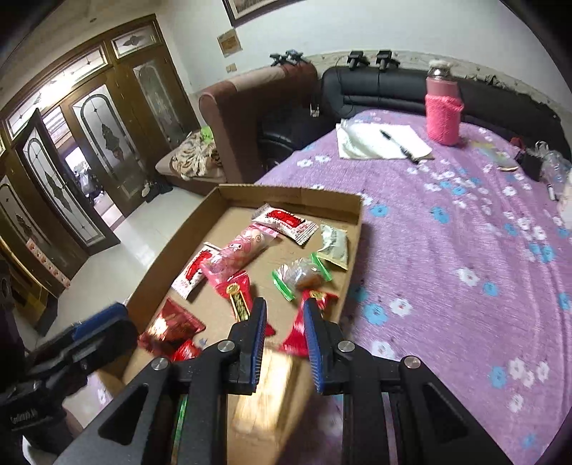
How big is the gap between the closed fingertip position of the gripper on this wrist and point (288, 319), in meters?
0.068

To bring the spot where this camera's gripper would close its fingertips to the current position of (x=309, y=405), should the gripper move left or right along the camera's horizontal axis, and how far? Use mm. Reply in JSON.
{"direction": "right", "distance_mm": 20}

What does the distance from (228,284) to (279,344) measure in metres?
0.075

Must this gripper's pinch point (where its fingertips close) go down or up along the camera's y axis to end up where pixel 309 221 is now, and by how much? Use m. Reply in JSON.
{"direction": "up", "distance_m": 0.067}

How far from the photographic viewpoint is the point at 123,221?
7.703 feet

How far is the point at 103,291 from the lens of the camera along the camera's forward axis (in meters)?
1.539

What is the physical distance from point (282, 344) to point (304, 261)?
7.9 cm

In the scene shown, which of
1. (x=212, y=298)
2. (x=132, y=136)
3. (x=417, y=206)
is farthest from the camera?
(x=132, y=136)

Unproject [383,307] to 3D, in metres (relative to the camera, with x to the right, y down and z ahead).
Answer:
(0.090, 0.055, 0.179)

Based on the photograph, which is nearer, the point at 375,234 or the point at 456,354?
the point at 456,354

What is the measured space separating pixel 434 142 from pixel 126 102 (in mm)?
3162

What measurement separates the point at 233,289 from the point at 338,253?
10.7 centimetres

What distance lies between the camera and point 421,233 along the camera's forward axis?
218mm

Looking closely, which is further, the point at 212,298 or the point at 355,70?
the point at 355,70

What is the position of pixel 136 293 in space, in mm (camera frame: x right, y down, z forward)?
(-166, 52, 205)

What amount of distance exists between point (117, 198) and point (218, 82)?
1947 mm

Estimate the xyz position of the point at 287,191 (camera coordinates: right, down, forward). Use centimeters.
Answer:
(0.5, -6.8, 26.3)

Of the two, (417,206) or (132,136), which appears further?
(132,136)

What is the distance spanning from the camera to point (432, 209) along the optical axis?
0.235 m

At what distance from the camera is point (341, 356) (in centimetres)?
7.3

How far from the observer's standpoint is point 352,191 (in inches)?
11.47

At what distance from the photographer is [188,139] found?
2176 mm

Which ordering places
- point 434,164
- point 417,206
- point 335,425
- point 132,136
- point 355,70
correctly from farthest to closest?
point 132,136 → point 355,70 → point 434,164 → point 417,206 → point 335,425

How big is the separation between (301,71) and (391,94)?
2.260ft

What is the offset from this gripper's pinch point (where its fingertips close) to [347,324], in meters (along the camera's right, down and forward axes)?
(0.055, 0.032, 0.048)

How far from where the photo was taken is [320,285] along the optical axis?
0.674 feet

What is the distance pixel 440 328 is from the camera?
0.483ft
